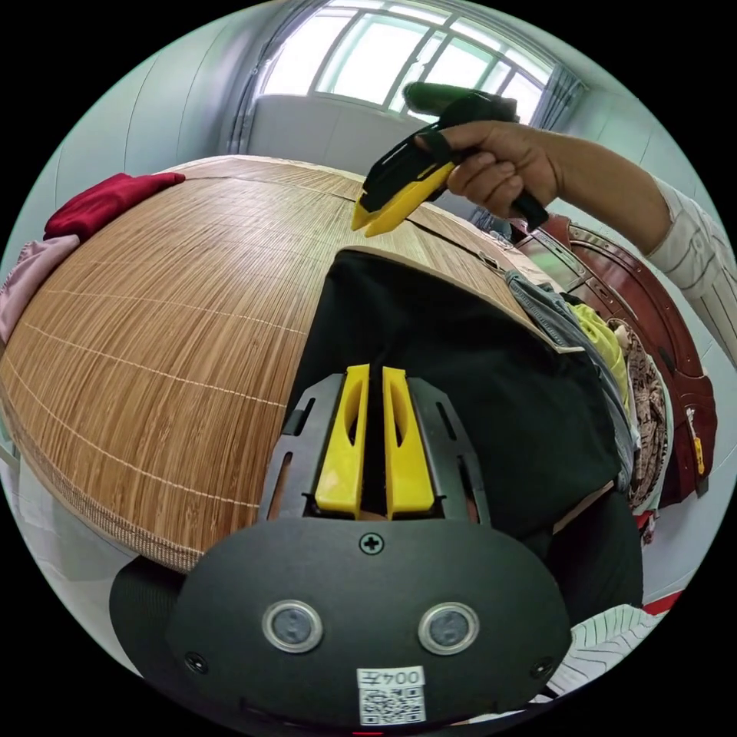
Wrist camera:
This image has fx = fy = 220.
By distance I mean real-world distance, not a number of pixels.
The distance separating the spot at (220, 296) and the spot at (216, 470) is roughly 21 centimetres.
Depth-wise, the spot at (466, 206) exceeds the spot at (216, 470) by 223 centimetres.
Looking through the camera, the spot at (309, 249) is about 36 centimetres away.
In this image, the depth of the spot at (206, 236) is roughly 28 centimetres.
